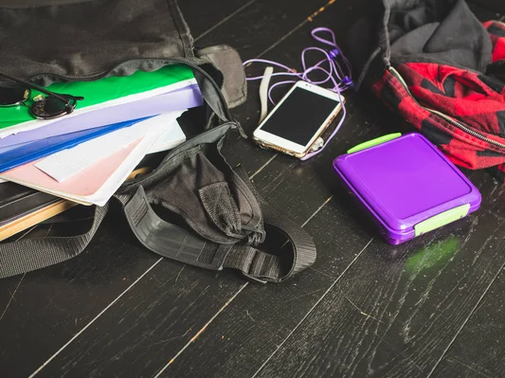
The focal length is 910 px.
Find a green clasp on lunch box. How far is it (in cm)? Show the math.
Position in the image: (441, 219)
Edge pixels: (415, 231), (469, 207)
Apparent size = √((469 - 415)² + (231 - 207)²) = 59 px
Real size ≈ 7.1 cm
Distance = focal length · real size / apparent size = 910 · 7.1 / 59 = 109.5 cm
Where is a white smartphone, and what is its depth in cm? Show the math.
Position in the image: (298, 119)
Edge pixels: (262, 146), (334, 92)
Apparent size = √((334 - 262)² + (146 - 92)²) = 90 px
Real size ≈ 11.9 cm
Distance = focal length · real size / apparent size = 910 · 11.9 / 90 = 120.3 cm
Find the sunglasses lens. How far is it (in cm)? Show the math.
Position in the image: (50, 108)
Edge pixels: (31, 109), (74, 106)
Apparent size = √((74 - 31)² + (109 - 106)²) = 43 px
Real size ≈ 4.9 cm
Distance = focal length · real size / apparent size = 910 · 4.9 / 43 = 103.7 cm
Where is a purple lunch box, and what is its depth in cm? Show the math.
Position in the image: (407, 186)
Edge pixels: (335, 159), (474, 210)
Apparent size = √((474 - 335)² + (210 - 159)²) = 148 px
Real size ≈ 18.0 cm
Distance = focal length · real size / apparent size = 910 · 18.0 / 148 = 110.7 cm
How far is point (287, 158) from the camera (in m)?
1.186
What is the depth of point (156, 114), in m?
1.093
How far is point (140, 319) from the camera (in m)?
1.034
